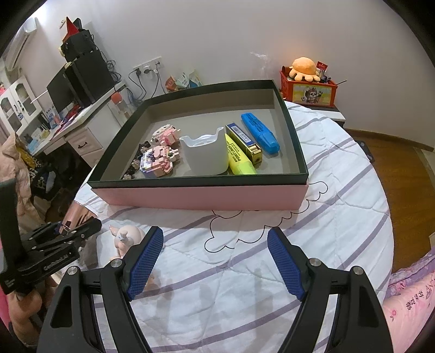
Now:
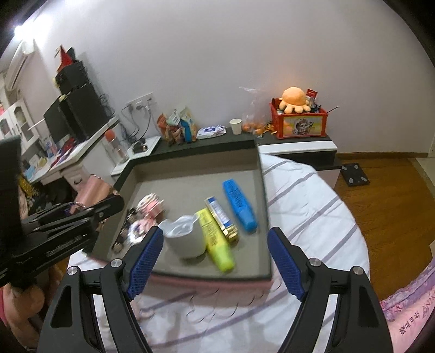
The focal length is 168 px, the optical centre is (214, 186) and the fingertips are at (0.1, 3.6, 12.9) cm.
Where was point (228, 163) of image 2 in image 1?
[245, 101]
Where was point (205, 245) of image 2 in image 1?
[227, 163]
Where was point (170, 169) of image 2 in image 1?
[185, 106]
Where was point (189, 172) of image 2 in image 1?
[205, 108]
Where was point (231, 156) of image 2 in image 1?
[248, 94]
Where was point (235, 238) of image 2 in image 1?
[259, 157]
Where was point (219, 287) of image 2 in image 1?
[242, 209]
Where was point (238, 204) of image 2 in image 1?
[259, 129]
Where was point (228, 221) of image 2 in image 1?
[250, 141]
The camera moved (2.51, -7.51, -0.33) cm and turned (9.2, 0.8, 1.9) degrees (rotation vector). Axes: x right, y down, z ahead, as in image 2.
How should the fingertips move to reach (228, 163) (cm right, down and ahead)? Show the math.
Same point in image 1: (245, 101)
Lens distortion: too large to triangulate
Depth by eye: about 32.6 cm
Right of the camera = (x - centre x) * depth / focal length = (228 - 214) * 32.6 / 168 = 2.7 cm
Down from the camera = (y - centre y) * depth / focal length = (163 - 186) * 32.6 / 168 = -4.5 cm
From the fingertips = (right, down, depth) - fingertips = (2.7, -4.5, 32.6) - (0.1, 3.6, 12.9) = (2.6, -8.1, 19.7) cm
Between the fingers? no
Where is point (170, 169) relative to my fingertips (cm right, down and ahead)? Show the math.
Same point in image 1: (185, 106)
Lens distortion: too large to triangulate
Depth by eye: about 35.0 cm
Right of the camera: about -9.5 cm
Down from the camera: about -3.7 cm
From the fingertips = (right, down, depth) - fingertips = (-9.5, -3.7, 35.0) - (0.1, 3.6, 12.9) = (-9.6, -7.3, 22.1) cm
Between the fingers? no
